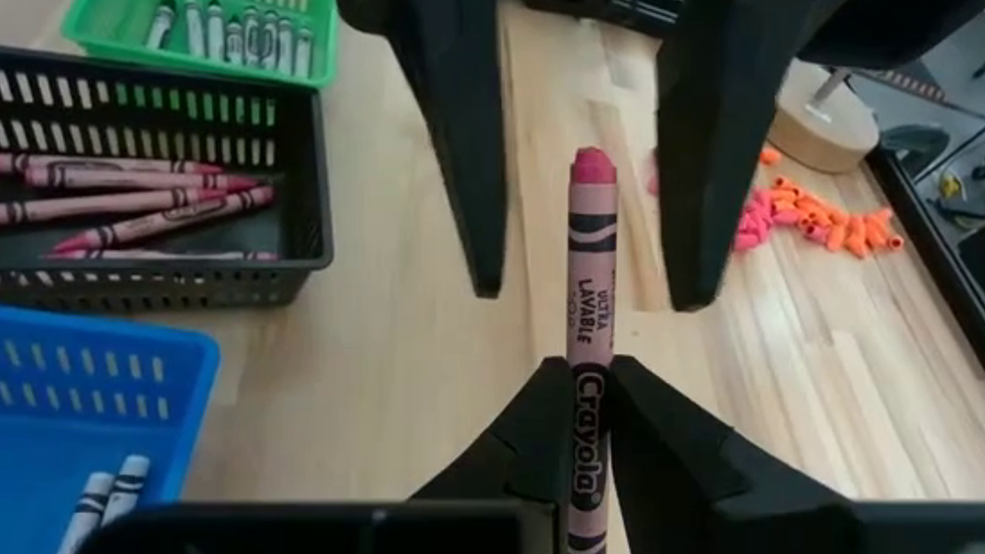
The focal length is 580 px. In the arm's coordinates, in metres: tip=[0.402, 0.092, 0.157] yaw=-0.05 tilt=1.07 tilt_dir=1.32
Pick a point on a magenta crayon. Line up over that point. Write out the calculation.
Magenta crayon: pixel (178, 218)
Spot straight below the gripper: (597, 377)
Gap right in the picture ≈ -0.138 m
Gap up in the picture ≈ 0.138 m
Picture right, in the arm's axes = (cos(yaw), sin(yaw)) = (cos(-0.05), sin(-0.05)) = (0.999, -0.050)
Picture up, in the arm's axes = (-sin(yaw), cos(yaw)) = (0.050, 0.999)
Move = gap right × picture right + gap up × picture up = -0.138 × (0.999, -0.050) + 0.138 × (0.050, 0.999) = (-0.131, 0.145) m
Goal = tip + move = (0.402, 0.092) + (-0.131, 0.145) = (0.271, 0.237) m
Length of the move = √((-0.131)² + 0.145²) = 0.195 m
Lined up to begin with (within 0.02 m)? 0.195 ≥ 0.02, so no
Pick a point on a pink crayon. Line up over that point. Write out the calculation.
Pink crayon: pixel (594, 173)
Spot straight below the gripper: (597, 377)
Gap right in the picture ≈ -0.014 m
Gap up in the picture ≈ 0.017 m
Picture right, in the arm's axes = (cos(yaw), sin(yaw)) = (cos(-0.05), sin(-0.05)) = (0.999, -0.050)
Picture up, in the arm's axes = (-sin(yaw), cos(yaw)) = (0.050, 0.999)
Move = gap right × picture right + gap up × picture up = -0.014 × (0.999, -0.050) + 0.017 × (0.050, 0.999) = (-0.013, 0.018) m
Goal = tip + move = (0.402, 0.092) + (-0.013, 0.018) = (0.389, 0.110) m
Length of the move = √((-0.013)² + 0.018²) = 0.022 m
Lined up to begin with (within 0.02 m)? 0.022 ≥ 0.02, so no
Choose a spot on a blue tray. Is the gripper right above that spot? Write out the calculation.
Blue tray: pixel (90, 385)
Spot straight below the gripper: (597, 377)
Gap right in the picture ≈ -0.131 m
Gap up in the picture ≈ 0.043 m
Picture right, in the arm's axes = (cos(yaw), sin(yaw)) = (cos(-0.05), sin(-0.05)) = (0.999, -0.050)
Picture up, in the arm's axes = (-sin(yaw), cos(yaw)) = (0.050, 0.999)
Move = gap right × picture right + gap up × picture up = -0.131 × (0.999, -0.050) + 0.043 × (0.050, 0.999) = (-0.129, 0.050) m
Goal = tip + move = (0.402, 0.092) + (-0.129, 0.050) = (0.273, 0.142) m
Length of the move = √((-0.129)² + 0.050²) = 0.138 m
Lined up (within 0.02 m)? 0.138 ≥ 0.02, so no
